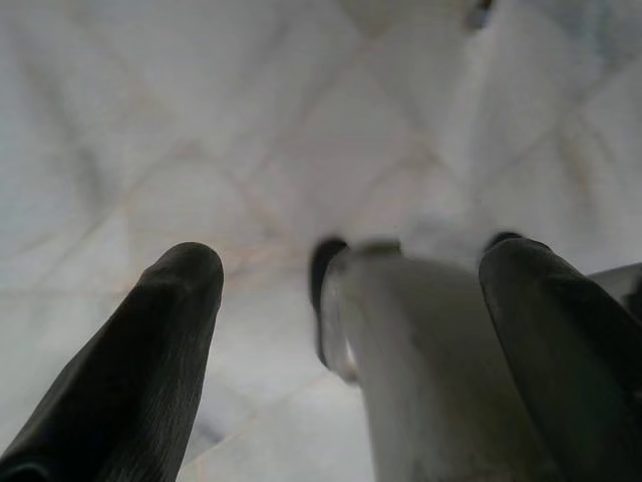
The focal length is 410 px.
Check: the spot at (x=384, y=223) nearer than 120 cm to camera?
yes
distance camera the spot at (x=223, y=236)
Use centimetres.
roughly 59.0 cm
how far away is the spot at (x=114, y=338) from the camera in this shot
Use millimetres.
roughly 63 mm
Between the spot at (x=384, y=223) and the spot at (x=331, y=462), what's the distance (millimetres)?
roughly 374 mm
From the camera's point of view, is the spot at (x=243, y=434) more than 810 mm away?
no
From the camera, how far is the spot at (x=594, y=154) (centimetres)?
roughly 60.3 cm
